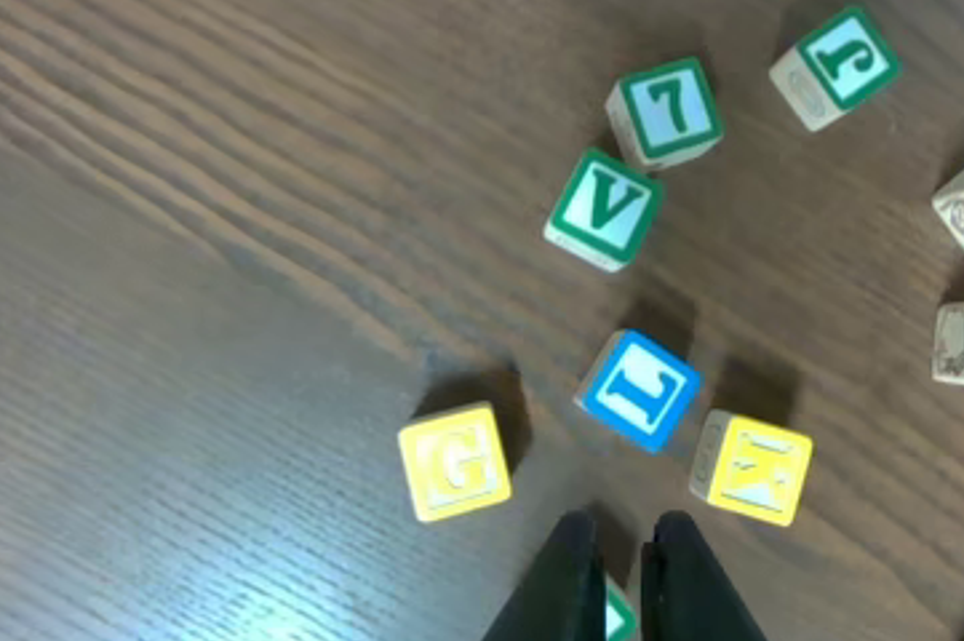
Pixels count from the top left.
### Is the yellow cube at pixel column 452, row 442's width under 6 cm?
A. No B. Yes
B.

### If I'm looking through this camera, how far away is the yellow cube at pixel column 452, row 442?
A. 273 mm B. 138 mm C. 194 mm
A.

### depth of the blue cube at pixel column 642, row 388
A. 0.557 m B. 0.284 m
B.

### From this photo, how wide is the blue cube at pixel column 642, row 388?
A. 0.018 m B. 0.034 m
B.

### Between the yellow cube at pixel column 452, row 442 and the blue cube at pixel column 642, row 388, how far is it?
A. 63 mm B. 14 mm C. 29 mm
A.

